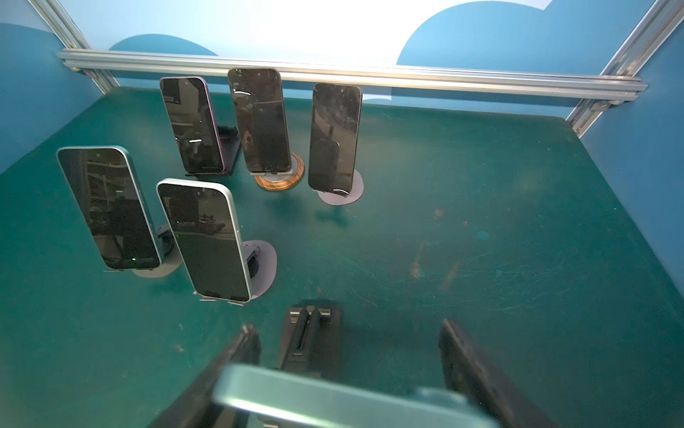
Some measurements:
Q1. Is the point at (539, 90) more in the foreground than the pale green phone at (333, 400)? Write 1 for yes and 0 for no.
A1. 0

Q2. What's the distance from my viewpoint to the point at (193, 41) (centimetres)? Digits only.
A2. 56

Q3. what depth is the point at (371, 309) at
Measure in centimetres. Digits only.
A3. 31

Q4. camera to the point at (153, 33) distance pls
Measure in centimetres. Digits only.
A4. 56

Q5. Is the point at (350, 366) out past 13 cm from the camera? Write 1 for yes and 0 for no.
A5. 1

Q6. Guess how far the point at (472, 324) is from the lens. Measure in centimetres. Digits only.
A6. 29

